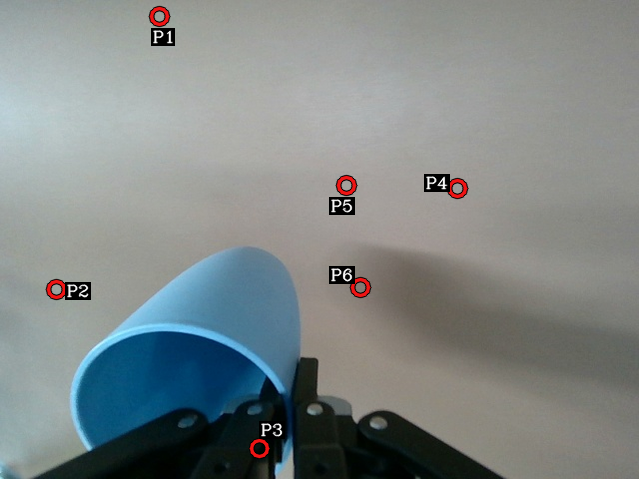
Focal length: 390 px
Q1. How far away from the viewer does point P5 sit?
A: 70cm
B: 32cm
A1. B

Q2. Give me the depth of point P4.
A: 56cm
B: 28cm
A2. B

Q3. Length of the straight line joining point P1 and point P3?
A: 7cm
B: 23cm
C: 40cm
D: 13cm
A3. C

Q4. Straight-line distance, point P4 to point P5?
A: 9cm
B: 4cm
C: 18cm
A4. A

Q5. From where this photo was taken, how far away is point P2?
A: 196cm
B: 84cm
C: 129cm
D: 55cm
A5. D

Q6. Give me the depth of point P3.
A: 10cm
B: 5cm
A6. A

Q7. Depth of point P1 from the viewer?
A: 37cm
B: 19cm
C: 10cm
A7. A

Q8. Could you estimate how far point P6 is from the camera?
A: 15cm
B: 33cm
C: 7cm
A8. B

